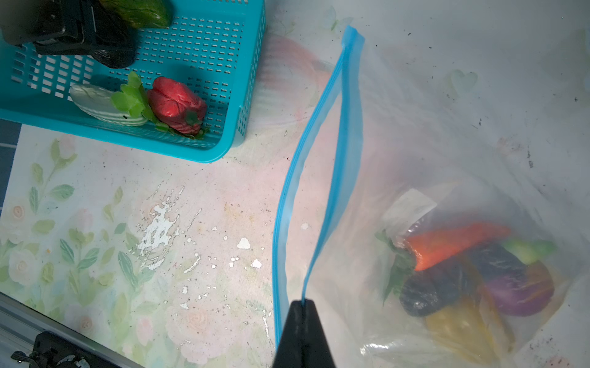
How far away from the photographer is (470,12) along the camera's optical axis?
0.286 m

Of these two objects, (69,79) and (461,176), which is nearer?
(461,176)

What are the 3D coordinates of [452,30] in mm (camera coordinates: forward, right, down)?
(289, 211, -211)

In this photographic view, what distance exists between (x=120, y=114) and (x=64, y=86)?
11.8 centimetres

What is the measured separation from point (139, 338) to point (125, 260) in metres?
0.126

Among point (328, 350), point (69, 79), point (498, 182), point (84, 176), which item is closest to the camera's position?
point (328, 350)

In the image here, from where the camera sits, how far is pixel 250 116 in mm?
327

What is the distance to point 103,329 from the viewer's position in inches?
14.33

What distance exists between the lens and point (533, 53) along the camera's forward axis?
275 mm

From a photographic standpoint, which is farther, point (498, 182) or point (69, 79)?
point (69, 79)

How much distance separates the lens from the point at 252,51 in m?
0.221

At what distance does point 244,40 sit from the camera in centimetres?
22.1

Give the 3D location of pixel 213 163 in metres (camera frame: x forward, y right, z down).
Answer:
(0.336, -0.140, -0.044)

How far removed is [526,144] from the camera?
0.903ft

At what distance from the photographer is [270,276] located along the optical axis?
32.2 cm

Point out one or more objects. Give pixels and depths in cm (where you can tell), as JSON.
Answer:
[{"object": "pale leafy vegetable", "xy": [102, 105], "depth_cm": 30.8}, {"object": "orange carrot", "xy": [453, 242]}, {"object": "red pepper", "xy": [177, 105], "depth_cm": 27.6}, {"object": "purple onion", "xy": [517, 290]}, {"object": "dark eggplant", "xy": [434, 287]}, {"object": "zipper", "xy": [337, 172]}]

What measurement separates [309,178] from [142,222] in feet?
0.969

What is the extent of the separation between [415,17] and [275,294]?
43.2 centimetres
